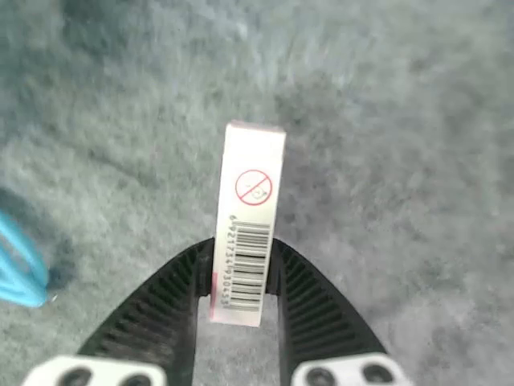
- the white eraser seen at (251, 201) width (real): 2 cm.
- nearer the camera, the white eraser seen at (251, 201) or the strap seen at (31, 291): The white eraser.
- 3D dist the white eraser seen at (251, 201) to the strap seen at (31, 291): 10 cm.
